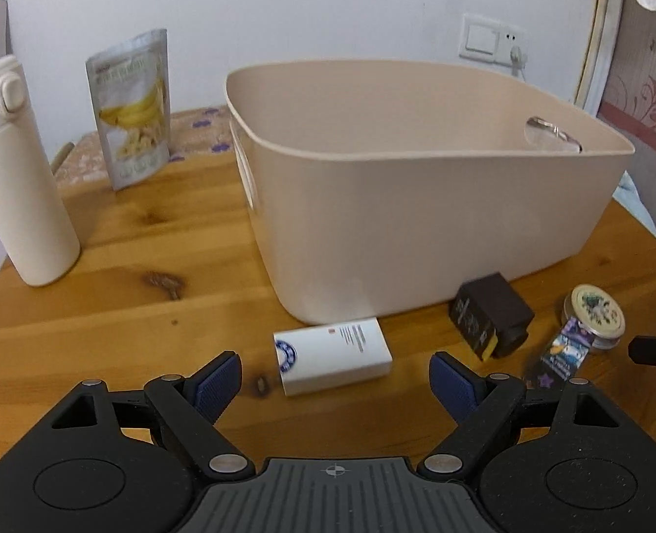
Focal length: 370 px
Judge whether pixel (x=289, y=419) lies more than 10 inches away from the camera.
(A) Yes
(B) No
B
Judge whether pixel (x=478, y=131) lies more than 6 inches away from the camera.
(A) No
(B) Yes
B
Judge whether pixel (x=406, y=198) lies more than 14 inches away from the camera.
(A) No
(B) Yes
A
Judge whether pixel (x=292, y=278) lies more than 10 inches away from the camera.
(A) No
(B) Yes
A
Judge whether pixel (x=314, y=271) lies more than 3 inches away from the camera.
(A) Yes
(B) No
A
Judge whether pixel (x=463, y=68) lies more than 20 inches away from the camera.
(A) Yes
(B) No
B
